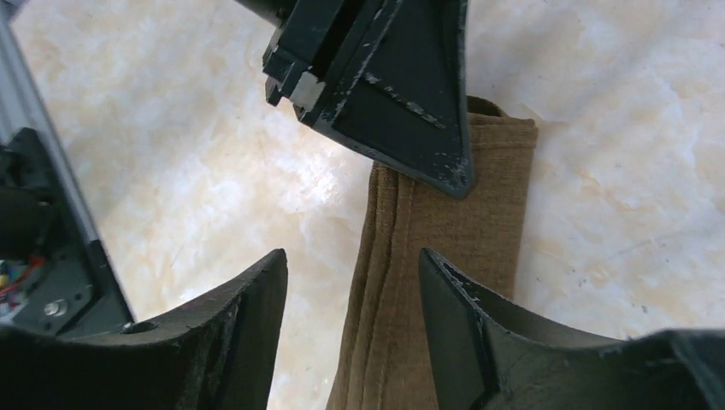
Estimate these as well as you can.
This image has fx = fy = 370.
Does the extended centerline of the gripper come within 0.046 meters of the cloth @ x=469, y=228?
no

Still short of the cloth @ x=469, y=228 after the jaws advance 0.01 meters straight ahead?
yes

